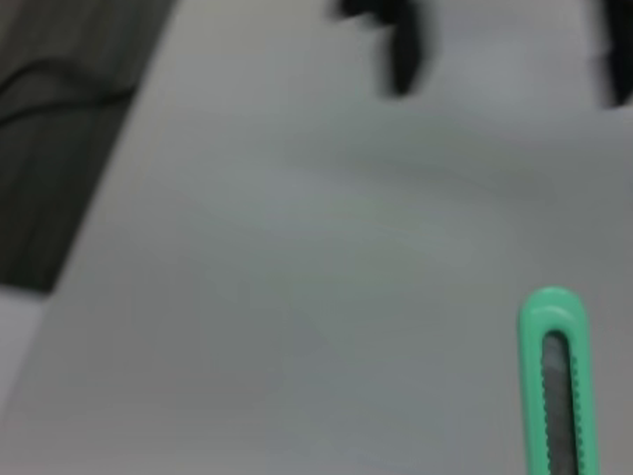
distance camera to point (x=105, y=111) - 1.418m.
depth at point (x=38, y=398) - 0.315m.
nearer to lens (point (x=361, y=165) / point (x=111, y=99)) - Point (x=361, y=165).
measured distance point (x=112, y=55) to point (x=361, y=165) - 1.194m.
